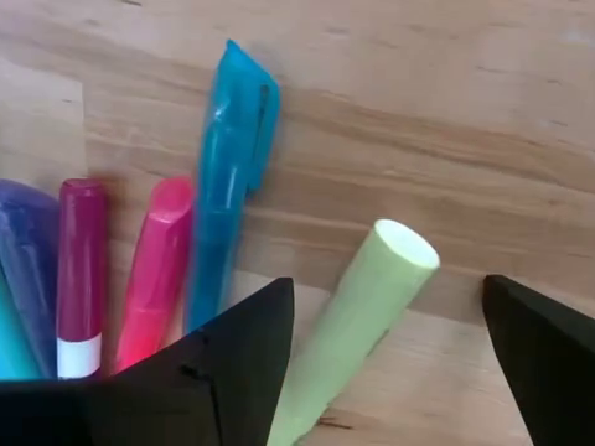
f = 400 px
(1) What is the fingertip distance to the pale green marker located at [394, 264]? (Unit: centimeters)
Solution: Around 1.1 centimetres.
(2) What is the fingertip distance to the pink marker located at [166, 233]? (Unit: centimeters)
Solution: Around 6.2 centimetres.
